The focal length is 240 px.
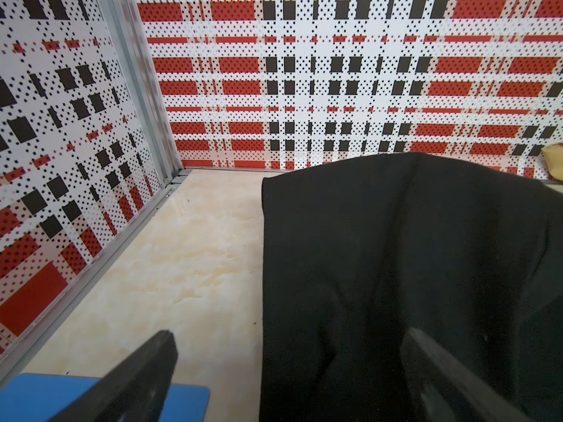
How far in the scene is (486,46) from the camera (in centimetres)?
36.1

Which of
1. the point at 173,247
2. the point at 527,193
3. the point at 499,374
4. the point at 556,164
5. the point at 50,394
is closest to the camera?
the point at 499,374

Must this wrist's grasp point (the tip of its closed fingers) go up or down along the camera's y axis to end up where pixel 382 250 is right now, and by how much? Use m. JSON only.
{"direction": "up", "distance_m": 0.021}

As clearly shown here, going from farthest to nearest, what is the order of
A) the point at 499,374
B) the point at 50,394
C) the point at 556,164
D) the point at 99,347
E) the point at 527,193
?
the point at 556,164, the point at 99,347, the point at 50,394, the point at 527,193, the point at 499,374

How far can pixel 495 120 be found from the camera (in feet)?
1.384

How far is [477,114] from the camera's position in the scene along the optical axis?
0.419 meters

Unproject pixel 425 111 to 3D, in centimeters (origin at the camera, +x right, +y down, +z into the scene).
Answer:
(26.4, -17.0, 42.6)

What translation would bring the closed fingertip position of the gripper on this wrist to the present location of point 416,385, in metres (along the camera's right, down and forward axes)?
(0.047, 0.008, -0.010)

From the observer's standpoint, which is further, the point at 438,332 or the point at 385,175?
the point at 385,175

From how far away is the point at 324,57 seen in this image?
0.391 m

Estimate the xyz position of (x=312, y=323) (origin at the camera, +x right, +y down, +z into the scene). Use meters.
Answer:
(0.024, 0.081, 0.181)

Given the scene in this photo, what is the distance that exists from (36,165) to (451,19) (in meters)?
0.585

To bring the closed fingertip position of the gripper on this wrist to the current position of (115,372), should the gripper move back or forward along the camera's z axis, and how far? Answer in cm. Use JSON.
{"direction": "back", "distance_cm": 2.2}

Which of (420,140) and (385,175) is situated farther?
(420,140)

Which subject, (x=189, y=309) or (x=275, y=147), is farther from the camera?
(x=275, y=147)

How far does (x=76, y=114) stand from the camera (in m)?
0.325

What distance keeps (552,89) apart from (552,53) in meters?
0.057

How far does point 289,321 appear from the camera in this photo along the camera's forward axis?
0.181 m

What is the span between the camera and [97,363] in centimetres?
20.4

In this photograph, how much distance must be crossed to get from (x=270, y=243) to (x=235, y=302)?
85 millimetres

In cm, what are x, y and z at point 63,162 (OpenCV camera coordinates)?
(-28.1, -5.8, 31.2)

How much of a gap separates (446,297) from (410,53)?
38.4 centimetres

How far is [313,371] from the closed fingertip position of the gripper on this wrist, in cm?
9.9

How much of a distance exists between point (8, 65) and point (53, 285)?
23.7 cm

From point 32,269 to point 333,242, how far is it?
0.349m

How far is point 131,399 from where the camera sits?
76mm

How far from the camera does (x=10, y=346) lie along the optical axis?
0.266 metres
